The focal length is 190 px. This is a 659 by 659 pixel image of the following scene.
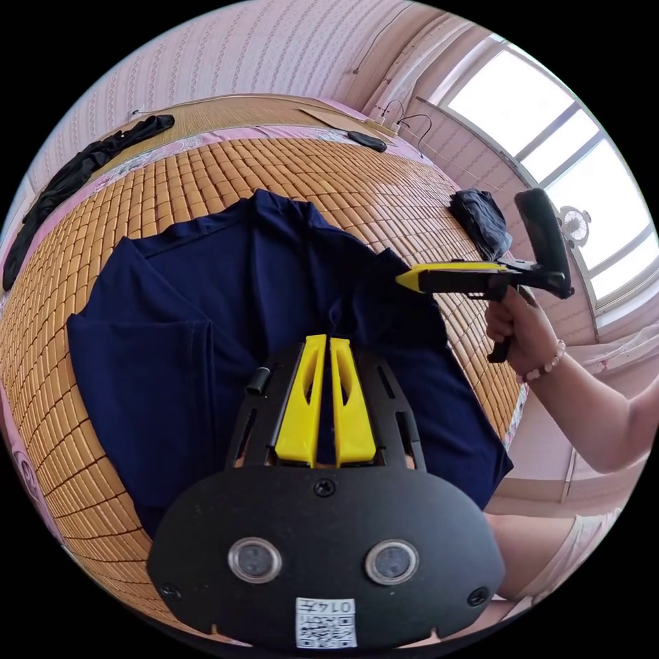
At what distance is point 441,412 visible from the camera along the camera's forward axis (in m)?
0.23

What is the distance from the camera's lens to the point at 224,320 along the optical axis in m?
0.17

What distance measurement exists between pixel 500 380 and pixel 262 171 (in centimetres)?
63.2

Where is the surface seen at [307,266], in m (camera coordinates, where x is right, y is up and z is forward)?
(-0.028, 0.082, 0.221)

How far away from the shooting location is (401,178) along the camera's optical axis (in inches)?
17.41

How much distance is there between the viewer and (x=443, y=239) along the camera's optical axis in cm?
39.3

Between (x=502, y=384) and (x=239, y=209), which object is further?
(x=502, y=384)

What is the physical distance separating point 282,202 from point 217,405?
0.26m

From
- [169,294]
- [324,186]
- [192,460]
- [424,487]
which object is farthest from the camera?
[324,186]

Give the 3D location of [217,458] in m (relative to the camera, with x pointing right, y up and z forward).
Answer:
(-0.101, -0.110, 0.135)

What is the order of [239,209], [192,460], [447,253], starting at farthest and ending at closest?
[447,253]
[239,209]
[192,460]

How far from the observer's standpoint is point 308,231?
0.735 feet

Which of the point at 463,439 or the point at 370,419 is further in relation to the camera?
the point at 463,439

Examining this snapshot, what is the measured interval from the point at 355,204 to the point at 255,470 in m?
0.39

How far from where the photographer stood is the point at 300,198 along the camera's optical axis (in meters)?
0.27

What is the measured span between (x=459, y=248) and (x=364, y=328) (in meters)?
0.42

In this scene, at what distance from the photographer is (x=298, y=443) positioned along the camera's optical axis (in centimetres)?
6.3

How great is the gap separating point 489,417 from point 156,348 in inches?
19.36

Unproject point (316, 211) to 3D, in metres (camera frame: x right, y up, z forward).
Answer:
(-0.020, 0.174, 0.240)

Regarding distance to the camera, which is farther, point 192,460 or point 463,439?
point 463,439

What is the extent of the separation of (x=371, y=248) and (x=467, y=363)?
0.25 metres

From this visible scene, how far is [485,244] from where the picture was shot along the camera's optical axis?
454 mm

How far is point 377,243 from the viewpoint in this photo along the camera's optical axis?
0.957ft
